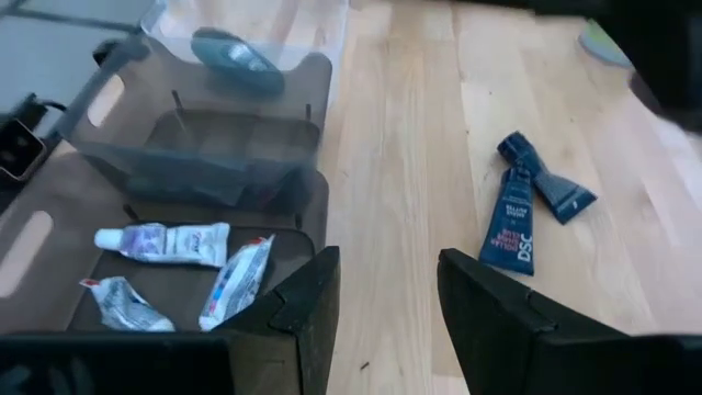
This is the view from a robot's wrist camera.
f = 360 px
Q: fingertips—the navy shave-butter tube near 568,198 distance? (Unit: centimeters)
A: It measures 30.7 centimeters.
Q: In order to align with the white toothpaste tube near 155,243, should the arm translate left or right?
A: Hmm, left.
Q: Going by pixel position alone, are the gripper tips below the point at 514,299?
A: No.
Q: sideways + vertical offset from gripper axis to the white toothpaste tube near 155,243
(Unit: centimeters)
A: Shift 16.7 centimeters left and 7.4 centimeters down.
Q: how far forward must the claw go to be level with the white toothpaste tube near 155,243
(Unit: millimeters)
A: 154 millimeters forward.
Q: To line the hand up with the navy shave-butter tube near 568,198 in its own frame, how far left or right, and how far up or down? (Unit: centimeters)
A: Go 19.8 centimeters right and 6.2 centimeters down.
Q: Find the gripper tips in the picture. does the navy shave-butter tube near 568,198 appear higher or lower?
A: In the picture, the navy shave-butter tube near 568,198 appears higher than the gripper tips.
